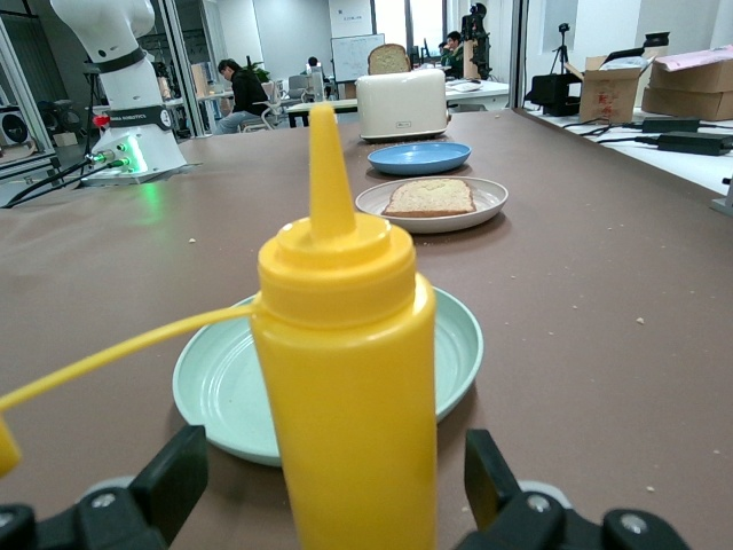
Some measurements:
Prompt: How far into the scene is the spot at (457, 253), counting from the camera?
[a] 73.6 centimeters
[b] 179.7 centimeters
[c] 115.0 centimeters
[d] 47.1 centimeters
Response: d

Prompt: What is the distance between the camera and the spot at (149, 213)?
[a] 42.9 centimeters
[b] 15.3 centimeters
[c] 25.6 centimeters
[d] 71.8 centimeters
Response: d

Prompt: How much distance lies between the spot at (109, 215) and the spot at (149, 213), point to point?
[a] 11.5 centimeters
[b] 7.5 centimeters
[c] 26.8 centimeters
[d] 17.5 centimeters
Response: b

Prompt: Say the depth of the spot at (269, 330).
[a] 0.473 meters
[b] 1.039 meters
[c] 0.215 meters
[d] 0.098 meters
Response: d

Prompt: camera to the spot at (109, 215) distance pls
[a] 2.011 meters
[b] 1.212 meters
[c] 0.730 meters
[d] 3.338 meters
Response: c

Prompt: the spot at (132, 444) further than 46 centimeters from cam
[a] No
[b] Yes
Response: a

